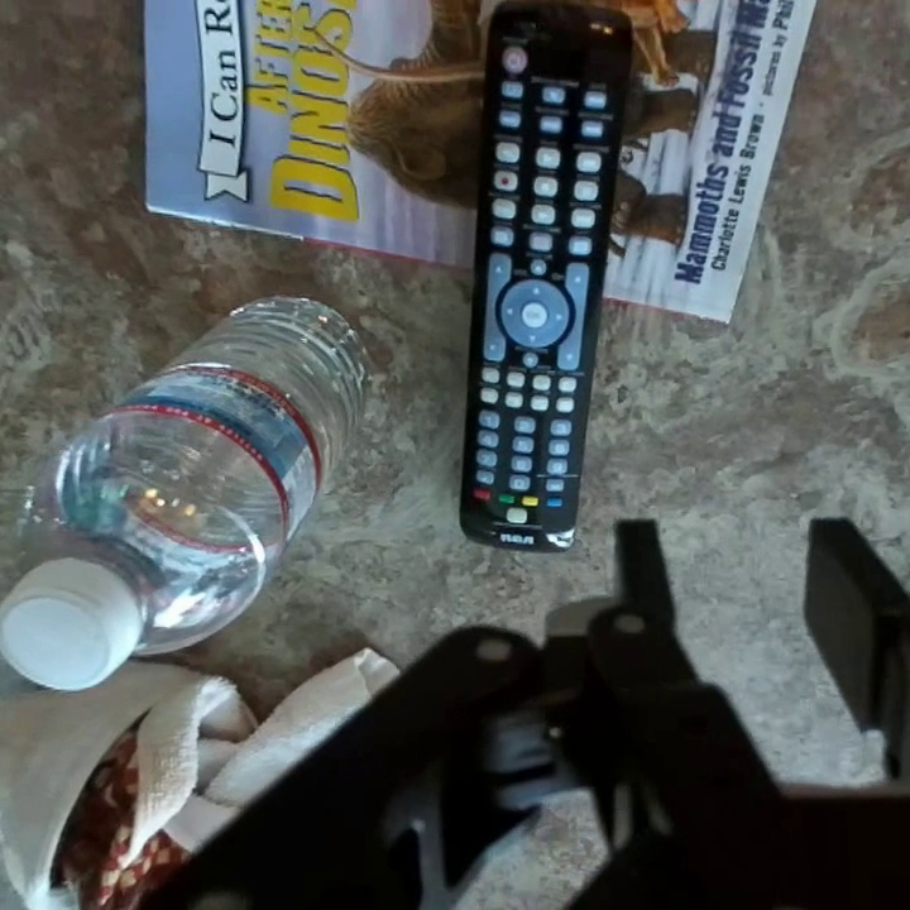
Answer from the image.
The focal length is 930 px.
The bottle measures 6.5 centimetres across.
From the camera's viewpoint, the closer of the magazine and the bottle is the bottle.
